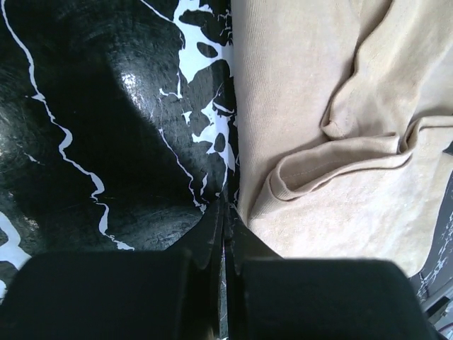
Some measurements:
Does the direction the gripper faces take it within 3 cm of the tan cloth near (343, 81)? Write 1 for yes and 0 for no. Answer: 0
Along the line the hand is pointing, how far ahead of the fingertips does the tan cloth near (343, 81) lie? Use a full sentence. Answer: Only counting the approach direction, the tan cloth near (343, 81) is forward of the fingertip plane by 1.9 in.
